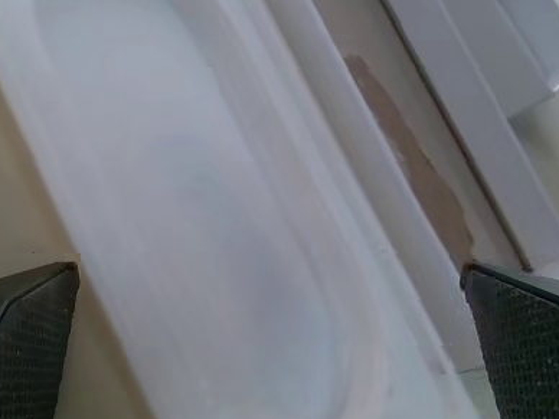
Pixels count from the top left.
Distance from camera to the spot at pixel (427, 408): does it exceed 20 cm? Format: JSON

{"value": false}

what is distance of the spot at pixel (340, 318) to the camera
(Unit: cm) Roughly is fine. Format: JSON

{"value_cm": 15}

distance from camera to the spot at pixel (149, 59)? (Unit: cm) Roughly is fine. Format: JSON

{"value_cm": 14}

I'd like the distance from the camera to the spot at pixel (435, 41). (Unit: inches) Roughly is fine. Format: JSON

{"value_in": 11}

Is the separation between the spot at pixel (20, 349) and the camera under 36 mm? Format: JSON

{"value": false}

